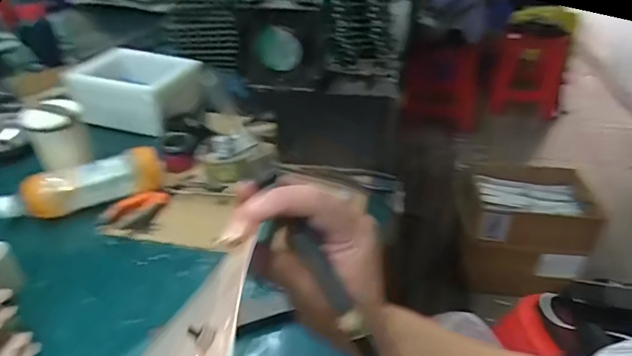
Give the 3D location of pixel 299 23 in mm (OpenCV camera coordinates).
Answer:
(-23, -213, 621)

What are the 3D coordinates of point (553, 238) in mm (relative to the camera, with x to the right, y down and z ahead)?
(720, 184, 1374)

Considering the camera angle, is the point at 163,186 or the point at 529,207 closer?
the point at 163,186

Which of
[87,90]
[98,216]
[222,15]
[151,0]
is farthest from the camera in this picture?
[151,0]

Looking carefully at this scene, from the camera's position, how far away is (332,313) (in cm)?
26.8

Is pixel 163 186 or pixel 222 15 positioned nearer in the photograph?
pixel 163 186

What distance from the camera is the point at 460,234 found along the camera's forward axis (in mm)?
1311

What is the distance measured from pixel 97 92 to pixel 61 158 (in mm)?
154

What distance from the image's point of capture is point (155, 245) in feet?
1.982

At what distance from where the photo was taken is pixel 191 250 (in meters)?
0.589

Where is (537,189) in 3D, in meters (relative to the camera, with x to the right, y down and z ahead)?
(0.747, 0.039, 1.527)

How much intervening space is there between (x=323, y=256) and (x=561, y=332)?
72.0 centimetres

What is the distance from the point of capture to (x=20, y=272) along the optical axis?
0.545 metres

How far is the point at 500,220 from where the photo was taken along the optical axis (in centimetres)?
127.7

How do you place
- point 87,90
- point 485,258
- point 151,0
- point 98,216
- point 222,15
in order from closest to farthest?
1. point 98,216
2. point 87,90
3. point 222,15
4. point 485,258
5. point 151,0

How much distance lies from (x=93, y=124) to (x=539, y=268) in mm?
1318

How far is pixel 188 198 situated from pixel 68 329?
9.05 inches

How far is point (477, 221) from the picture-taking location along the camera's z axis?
127.9 centimetres

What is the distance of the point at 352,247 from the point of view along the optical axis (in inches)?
10.80

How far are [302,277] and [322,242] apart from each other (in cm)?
2.4

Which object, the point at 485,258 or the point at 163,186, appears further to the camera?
the point at 485,258

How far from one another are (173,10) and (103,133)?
0.325 m

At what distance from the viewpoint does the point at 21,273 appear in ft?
1.789
